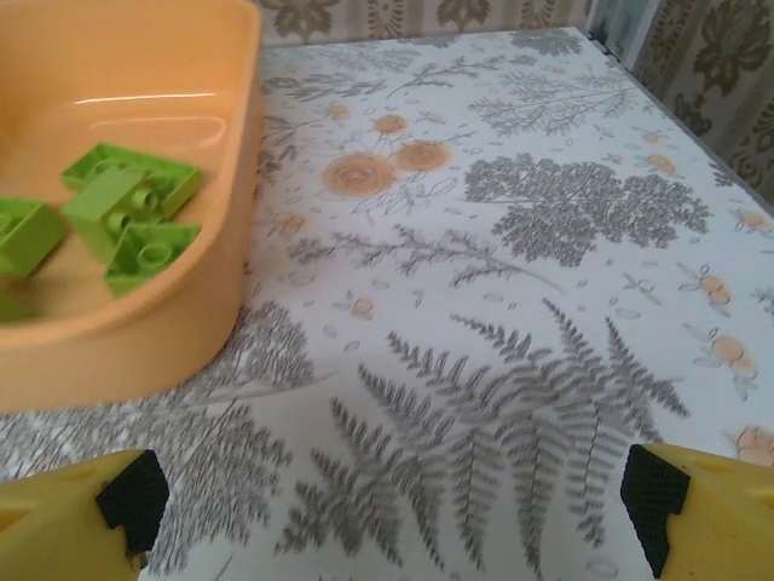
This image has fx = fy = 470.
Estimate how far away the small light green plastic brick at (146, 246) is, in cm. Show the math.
Real size ≈ 3.6 cm
Endpoints: (104, 275), (181, 224)
Size in the image = √((181 − 104)² + (275 − 224)²) = 92 px
Depth = focal length × real size / size in the image = 470 × 3.6 / 92 = 18.4 cm
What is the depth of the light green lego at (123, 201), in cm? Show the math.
Real size ≈ 3.7 cm
Endpoints: (79, 236), (148, 183)
Size in the image = √((148 − 79)² + (236 − 183)²) = 87 px
Depth = focal length × real size / size in the image = 470 × 3.7 / 87 = 20.0 cm
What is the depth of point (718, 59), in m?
0.352
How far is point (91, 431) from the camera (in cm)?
17.3
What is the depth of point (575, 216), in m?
0.250
